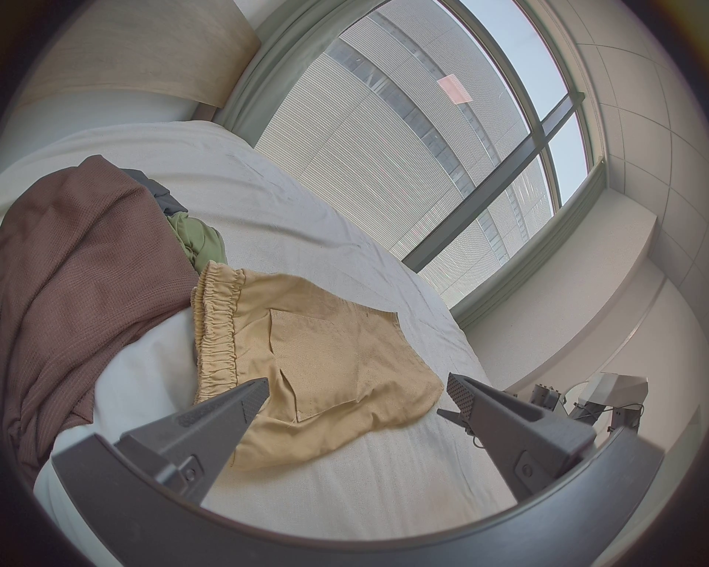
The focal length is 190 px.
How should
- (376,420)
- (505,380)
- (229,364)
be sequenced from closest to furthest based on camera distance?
(229,364)
(376,420)
(505,380)

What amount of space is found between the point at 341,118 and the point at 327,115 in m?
0.08

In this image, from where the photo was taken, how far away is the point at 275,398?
13.9 cm

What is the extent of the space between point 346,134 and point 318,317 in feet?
3.63

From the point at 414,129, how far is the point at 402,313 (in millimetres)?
1120

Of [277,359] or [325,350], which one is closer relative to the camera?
[277,359]

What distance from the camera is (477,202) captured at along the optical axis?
1196 mm

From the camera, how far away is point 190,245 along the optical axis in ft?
0.58

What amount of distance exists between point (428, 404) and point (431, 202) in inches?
51.87

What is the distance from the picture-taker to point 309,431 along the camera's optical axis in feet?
0.50

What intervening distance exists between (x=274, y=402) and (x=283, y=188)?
72.4 cm

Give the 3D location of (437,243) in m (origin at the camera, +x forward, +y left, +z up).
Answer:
(1.357, -0.620, 0.307)

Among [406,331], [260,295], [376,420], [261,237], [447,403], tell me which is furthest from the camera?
[406,331]

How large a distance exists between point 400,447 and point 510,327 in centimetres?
200.1

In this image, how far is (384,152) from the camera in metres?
1.01

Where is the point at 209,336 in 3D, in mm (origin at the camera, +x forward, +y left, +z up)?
(117, 106, -38)

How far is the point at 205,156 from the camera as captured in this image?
39.0 centimetres

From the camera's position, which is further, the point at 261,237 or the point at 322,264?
the point at 322,264

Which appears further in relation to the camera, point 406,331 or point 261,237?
point 406,331

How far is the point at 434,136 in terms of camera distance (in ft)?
3.23

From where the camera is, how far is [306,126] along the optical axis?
0.85 m

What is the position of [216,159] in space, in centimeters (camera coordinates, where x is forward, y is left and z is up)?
(42.6, 40.7, 37.0)

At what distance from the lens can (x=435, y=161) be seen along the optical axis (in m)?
1.08
